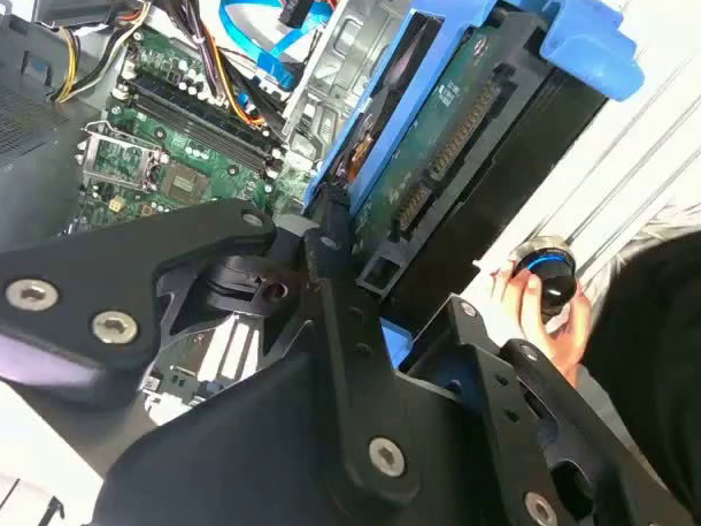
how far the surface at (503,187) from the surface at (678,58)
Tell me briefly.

About 42.9 centimetres.

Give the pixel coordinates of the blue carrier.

(460,135)

